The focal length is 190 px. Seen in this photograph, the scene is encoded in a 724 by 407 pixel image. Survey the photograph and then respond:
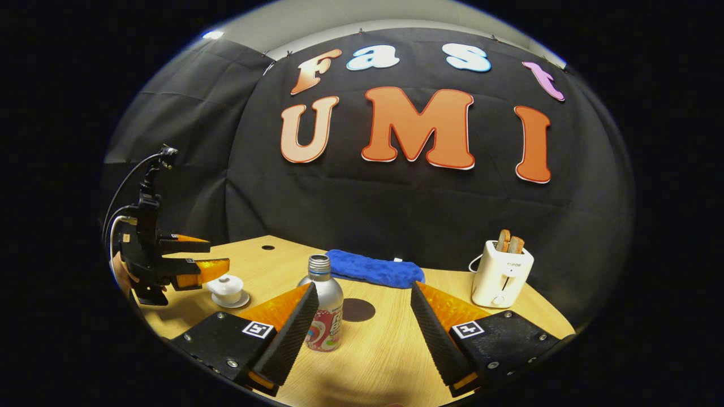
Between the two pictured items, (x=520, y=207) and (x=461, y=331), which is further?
(x=520, y=207)

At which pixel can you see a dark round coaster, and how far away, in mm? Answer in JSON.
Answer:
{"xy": [358, 310], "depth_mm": 321}

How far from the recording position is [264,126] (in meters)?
0.698

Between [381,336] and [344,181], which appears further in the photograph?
[344,181]

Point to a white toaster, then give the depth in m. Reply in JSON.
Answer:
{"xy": [500, 273], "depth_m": 0.298}

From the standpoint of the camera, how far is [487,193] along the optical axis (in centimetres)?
46.0

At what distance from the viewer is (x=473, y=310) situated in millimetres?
82

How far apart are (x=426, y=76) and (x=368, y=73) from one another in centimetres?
22.0

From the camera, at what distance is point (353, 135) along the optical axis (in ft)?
1.819

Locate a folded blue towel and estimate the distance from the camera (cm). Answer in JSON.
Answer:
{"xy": [370, 269], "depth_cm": 47.2}

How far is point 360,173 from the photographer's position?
567 millimetres

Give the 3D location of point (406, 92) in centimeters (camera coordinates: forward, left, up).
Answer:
(47.7, -14.3, 43.3)

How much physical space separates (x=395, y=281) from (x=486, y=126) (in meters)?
0.587

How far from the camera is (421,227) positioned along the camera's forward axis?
21.28 inches

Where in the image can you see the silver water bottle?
[322,308]

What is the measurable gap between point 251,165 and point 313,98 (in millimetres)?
462

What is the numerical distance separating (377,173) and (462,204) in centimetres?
28.4

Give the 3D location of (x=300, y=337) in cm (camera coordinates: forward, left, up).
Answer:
(8.1, 4.0, -9.2)

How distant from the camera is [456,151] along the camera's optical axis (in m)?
0.464

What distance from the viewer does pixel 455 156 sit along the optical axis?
1.534 feet

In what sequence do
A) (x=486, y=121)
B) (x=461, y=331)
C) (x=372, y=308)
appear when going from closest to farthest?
(x=461, y=331)
(x=372, y=308)
(x=486, y=121)
